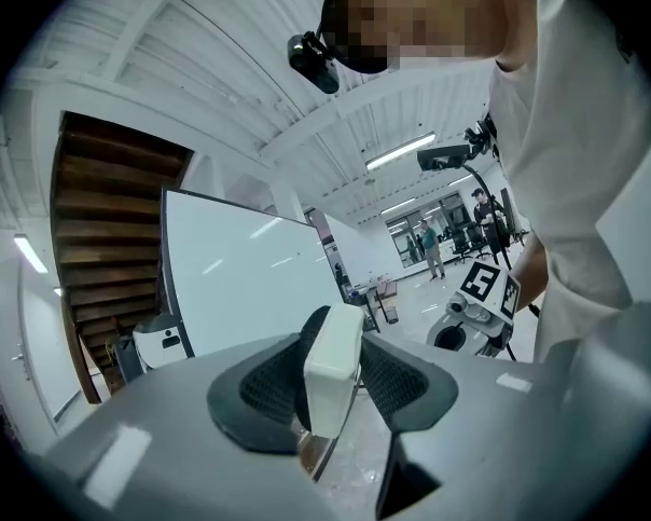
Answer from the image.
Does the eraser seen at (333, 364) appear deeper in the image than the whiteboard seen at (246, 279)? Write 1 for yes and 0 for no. 0
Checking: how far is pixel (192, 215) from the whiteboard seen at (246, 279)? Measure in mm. ~345 mm.
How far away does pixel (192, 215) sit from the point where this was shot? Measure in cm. ~52.7 cm.
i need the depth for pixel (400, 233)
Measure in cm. ~419.1 cm.
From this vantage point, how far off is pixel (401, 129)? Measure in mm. ~2048 mm.
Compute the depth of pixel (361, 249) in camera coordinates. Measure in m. ~4.411 m.
